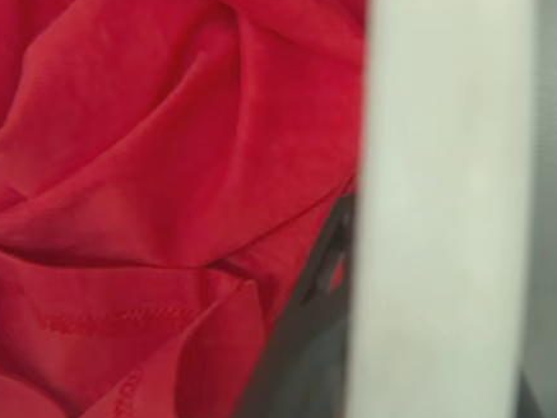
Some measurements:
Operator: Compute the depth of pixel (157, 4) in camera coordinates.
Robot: Roughly 14.1 centimetres from the viewpoint.
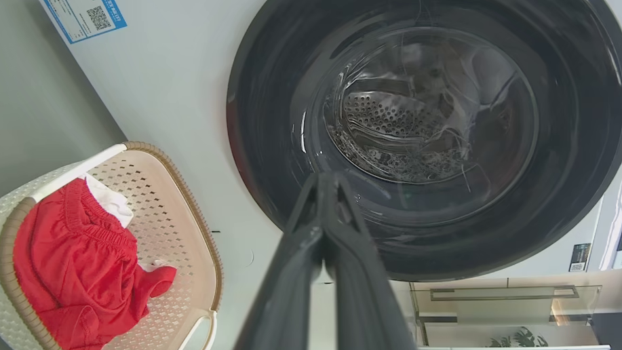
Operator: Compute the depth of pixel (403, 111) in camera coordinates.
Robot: Roughly 46.0 centimetres from the viewpoint.
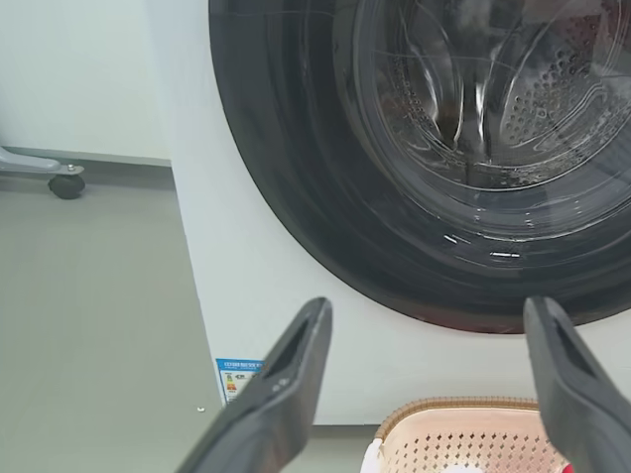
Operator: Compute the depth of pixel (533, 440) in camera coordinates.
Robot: Roughly 47.5 centimetres from the viewpoint.
